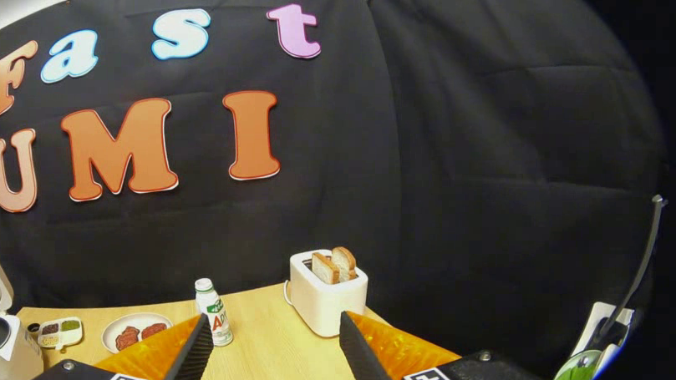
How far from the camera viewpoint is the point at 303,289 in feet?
1.798

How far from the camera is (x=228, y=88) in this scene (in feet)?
2.488

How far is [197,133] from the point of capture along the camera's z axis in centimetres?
72.5

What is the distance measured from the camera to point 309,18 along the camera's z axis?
2.916ft

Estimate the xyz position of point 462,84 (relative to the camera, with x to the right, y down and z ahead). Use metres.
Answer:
(0.472, -0.415, 0.823)

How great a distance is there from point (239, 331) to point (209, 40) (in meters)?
0.988

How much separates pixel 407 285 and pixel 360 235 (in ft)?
1.067

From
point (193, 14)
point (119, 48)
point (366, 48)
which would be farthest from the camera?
point (366, 48)

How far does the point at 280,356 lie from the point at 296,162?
687mm

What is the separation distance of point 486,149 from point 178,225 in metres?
1.040

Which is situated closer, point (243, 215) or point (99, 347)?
point (99, 347)

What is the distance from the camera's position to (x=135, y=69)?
58.2 cm

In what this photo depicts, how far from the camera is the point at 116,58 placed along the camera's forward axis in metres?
0.536

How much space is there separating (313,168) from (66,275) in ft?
3.384

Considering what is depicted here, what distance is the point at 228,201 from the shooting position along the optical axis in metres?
0.810

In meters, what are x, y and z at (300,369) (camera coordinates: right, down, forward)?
(-0.044, 0.380, 0.398)

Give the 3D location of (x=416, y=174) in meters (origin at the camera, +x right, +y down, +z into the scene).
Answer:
(0.317, -0.068, 1.043)

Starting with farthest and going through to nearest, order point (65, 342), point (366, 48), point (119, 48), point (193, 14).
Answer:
point (366, 48), point (193, 14), point (119, 48), point (65, 342)

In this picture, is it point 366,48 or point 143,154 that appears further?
point 366,48

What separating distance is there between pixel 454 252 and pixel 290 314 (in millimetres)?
628

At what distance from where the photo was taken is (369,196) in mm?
1077

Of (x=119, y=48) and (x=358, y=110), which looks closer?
(x=119, y=48)

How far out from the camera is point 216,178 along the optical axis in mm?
776
